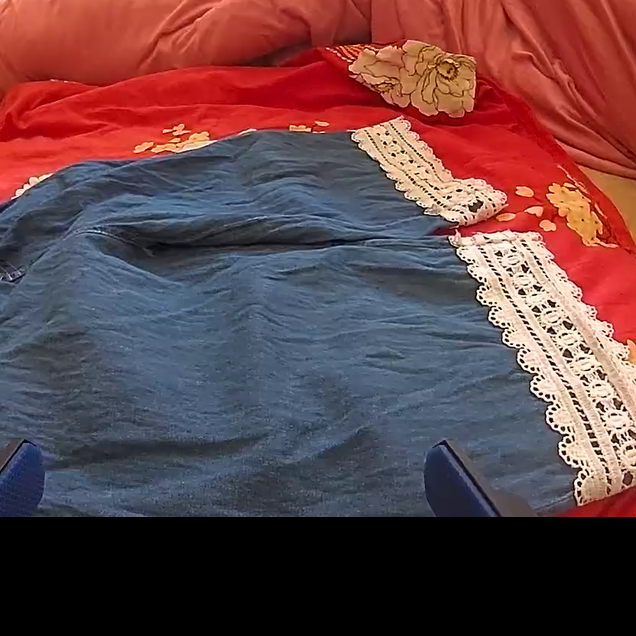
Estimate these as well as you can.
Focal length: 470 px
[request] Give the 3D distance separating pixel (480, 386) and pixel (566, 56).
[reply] about 50.7 cm
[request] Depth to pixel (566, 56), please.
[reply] about 50.9 cm
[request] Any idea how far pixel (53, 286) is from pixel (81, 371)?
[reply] about 7.5 cm
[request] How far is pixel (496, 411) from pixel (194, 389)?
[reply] about 14.0 cm
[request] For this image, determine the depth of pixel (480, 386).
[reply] about 21.0 cm
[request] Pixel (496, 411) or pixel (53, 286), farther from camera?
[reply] pixel (53, 286)
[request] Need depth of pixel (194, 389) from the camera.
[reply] about 20.0 cm
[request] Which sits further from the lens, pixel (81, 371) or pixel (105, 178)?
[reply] pixel (105, 178)
